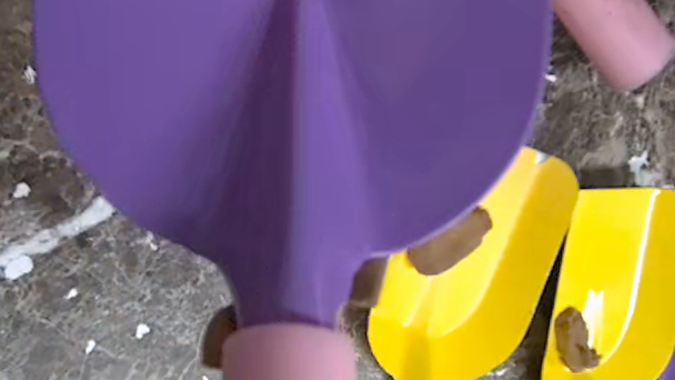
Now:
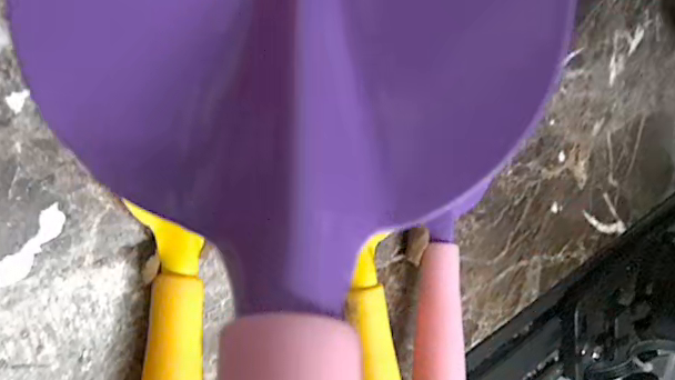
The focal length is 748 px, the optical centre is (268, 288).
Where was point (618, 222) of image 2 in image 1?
out of view
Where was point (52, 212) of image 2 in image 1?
hidden
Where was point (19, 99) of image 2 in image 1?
hidden
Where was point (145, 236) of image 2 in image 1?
out of view
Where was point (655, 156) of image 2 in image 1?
out of view
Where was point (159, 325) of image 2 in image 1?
out of view
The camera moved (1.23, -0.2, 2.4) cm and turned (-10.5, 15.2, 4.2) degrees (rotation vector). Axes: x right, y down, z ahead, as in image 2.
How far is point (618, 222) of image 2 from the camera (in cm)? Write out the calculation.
Same point in image 1: out of view, so can't triangulate
Depth ≈ 47.2 cm
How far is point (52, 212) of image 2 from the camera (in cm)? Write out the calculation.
Same point in image 1: hidden, so can't triangulate
Depth ≈ 23.1 cm
